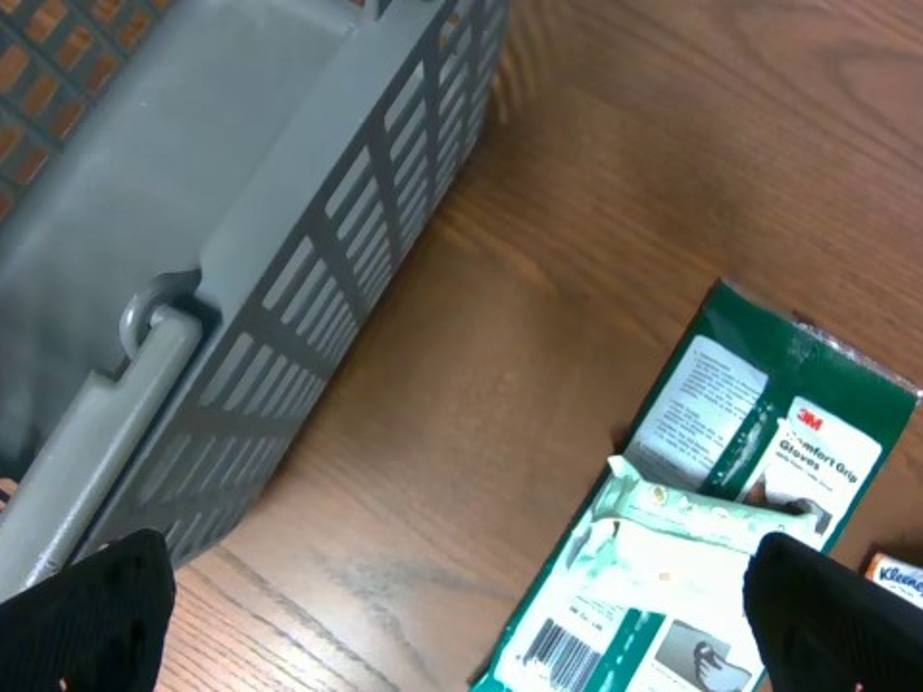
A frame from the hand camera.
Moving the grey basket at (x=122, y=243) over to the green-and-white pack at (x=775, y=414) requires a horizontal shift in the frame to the right.
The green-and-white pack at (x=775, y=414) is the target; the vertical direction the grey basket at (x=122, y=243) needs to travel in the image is down.
